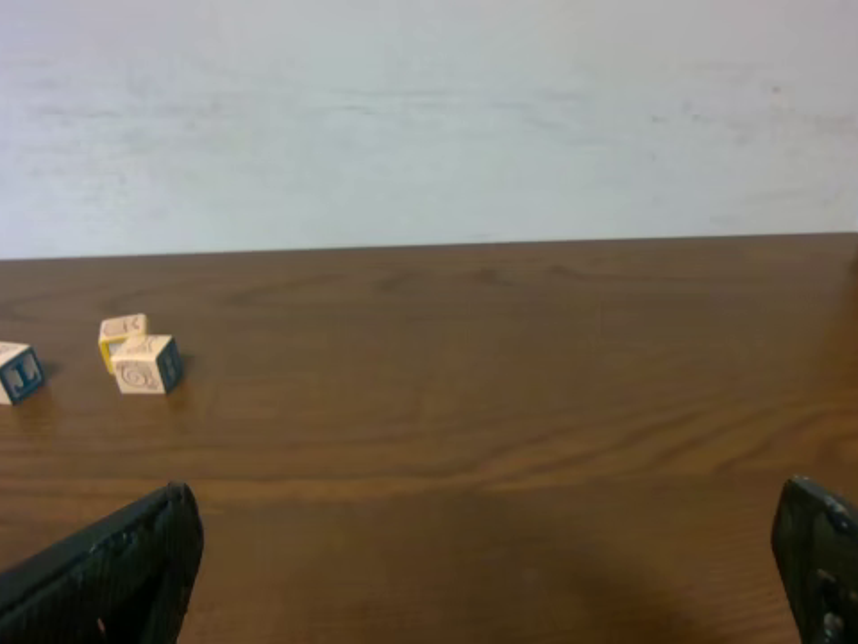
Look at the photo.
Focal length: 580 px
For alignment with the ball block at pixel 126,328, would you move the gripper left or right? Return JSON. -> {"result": "left"}
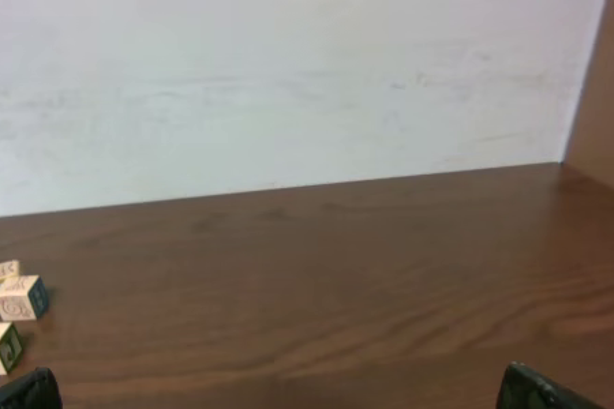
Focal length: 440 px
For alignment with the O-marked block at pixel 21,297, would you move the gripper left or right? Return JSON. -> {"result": "left"}
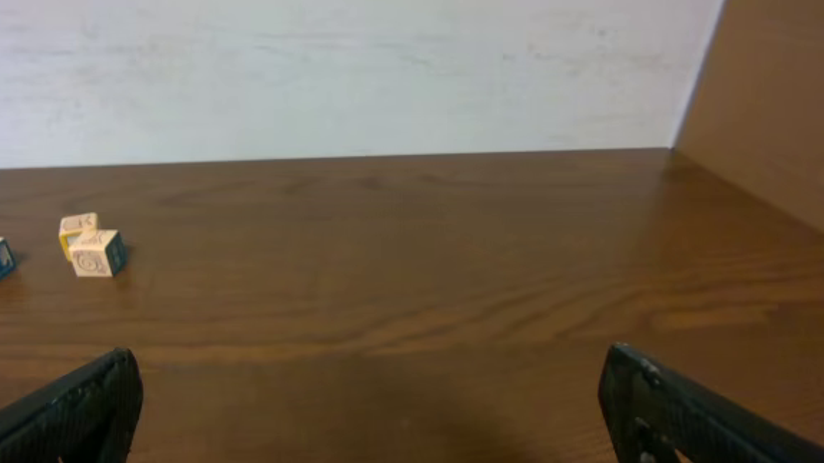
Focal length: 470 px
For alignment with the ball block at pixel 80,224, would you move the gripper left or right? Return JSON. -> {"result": "left"}
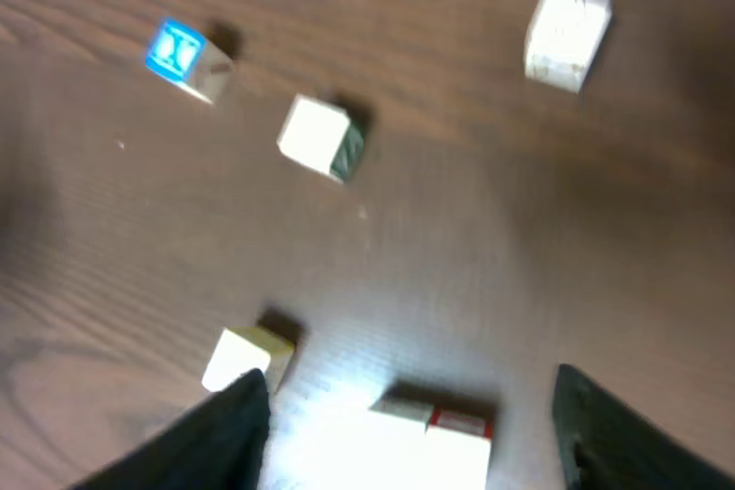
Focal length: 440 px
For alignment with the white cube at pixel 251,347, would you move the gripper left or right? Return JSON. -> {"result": "left"}
